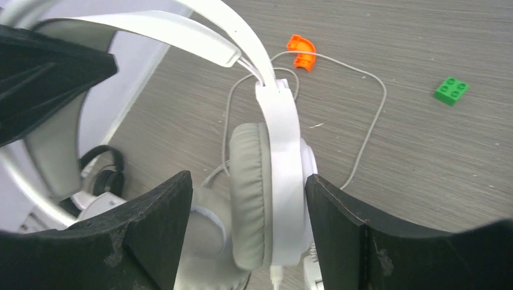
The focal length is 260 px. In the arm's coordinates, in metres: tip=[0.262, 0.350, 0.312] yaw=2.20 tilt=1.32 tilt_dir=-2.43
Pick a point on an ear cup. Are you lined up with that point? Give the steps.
Ear cup: pixel (250, 151)
Going straight down, the gripper lands at: (248, 179)
Offset right in the picture ≈ 0.003 m
Offset up in the picture ≈ 0.015 m
Picture right, in the arm's axes = (cos(yaw), sin(yaw)) = (cos(2.20), sin(2.20)) = (-0.589, 0.808)
Picture up, in the arm's axes = (-sin(yaw), cos(yaw)) = (-0.808, -0.589)
Move = offset right × picture right + offset up × picture up = 0.003 × (-0.589, 0.808) + 0.015 × (-0.808, -0.589) = (-0.014, -0.006) m
Goal = tip + move = (0.262, 0.350) + (-0.014, -0.006) = (0.248, 0.344) m
Distance to move = √((-0.014)² + (-0.006)²) = 0.015 m
Lined up (within 0.02 m)? 0.015 < 0.02, so yes
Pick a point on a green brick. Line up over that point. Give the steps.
Green brick: pixel (453, 87)
Going straight down, the gripper lands at: (248, 179)
Offset right in the picture ≈ 0.238 m
Offset up in the picture ≈ 0.203 m
Picture right, in the arm's axes = (cos(yaw), sin(yaw)) = (cos(2.20), sin(2.20)) = (-0.589, 0.808)
Picture up, in the arm's axes = (-sin(yaw), cos(yaw)) = (-0.808, -0.589)
Move = offset right × picture right + offset up × picture up = 0.238 × (-0.589, 0.808) + 0.203 × (-0.808, -0.589) = (-0.304, 0.073) m
Goal = tip + move = (0.262, 0.350) + (-0.304, 0.073) = (-0.042, 0.423) m
Distance to move = √((-0.304)² + 0.073²) = 0.313 m
Lined up before the move (within 0.02 m)? 0.313 ≥ 0.02, so no
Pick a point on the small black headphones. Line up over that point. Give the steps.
Small black headphones: pixel (109, 178)
Going straight down, the gripper lands at: (248, 179)
Offset right in the picture ≈ -0.358 m
Offset up in the picture ≈ 0.110 m
Picture right, in the arm's axes = (cos(yaw), sin(yaw)) = (cos(2.20), sin(2.20)) = (-0.589, 0.808)
Picture up, in the arm's axes = (-sin(yaw), cos(yaw)) = (-0.808, -0.589)
Move = offset right × picture right + offset up × picture up = -0.358 × (-0.589, 0.808) + 0.110 × (-0.808, -0.589) = (0.122, -0.354) m
Goal = tip + move = (0.262, 0.350) + (0.122, -0.354) = (0.384, -0.004) m
Distance to move = √(0.122² + (-0.354)²) = 0.374 m
Lined up before the move (within 0.02 m)? 0.374 ≥ 0.02, so no
